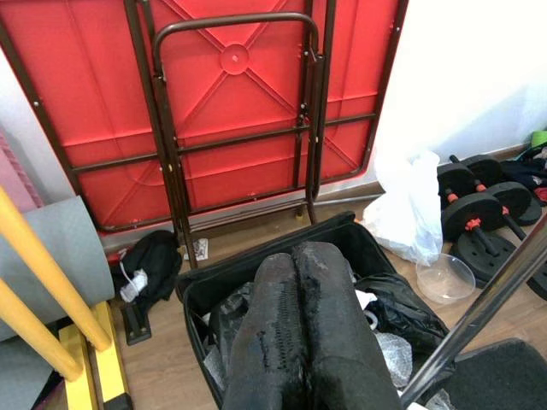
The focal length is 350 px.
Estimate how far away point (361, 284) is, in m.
0.76
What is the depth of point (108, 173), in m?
0.80
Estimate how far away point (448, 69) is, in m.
1.06
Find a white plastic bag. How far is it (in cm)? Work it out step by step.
Position in the image: (403, 218)
Opposite edges: (402, 158), (402, 257)
Size in the image = 257 − 158 = 99 px
Actual size ≈ 30.9 cm
Depth = focal length × actual size / size in the image = 350 × 30.9 / 99 = 109.2 cm
